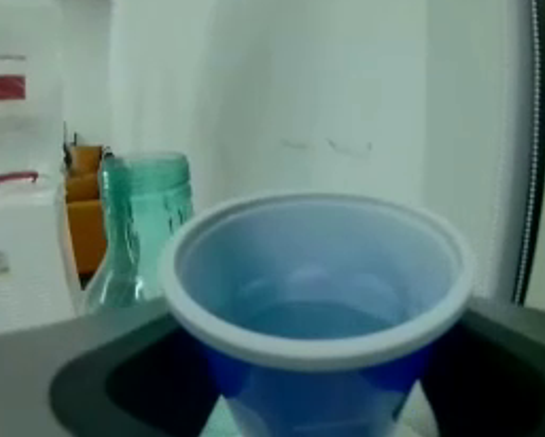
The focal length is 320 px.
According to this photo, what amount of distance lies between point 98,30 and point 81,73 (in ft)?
1.711

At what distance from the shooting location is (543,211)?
0.207 metres

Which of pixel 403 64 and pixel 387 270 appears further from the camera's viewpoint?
pixel 403 64

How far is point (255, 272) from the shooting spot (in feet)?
0.353

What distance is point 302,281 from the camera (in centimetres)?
11.0

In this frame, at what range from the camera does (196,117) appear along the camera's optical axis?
0.472 metres

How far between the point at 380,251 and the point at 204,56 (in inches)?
16.46

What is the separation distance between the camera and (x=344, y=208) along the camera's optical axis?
96 millimetres

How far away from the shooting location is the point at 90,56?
10.160 ft

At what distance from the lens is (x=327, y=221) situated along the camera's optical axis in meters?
0.099

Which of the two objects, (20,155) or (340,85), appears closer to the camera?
(340,85)

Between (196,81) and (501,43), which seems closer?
(501,43)

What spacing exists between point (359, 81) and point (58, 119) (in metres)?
0.850

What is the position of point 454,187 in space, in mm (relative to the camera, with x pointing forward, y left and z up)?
(169, -106, 14)

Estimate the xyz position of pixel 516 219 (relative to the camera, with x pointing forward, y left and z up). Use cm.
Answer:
(22.0, -19.6, -1.1)

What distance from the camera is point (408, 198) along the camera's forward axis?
0.169 metres

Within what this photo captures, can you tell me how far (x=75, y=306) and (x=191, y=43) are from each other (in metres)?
0.742

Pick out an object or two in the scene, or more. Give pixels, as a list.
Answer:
- blue cup (314,327)
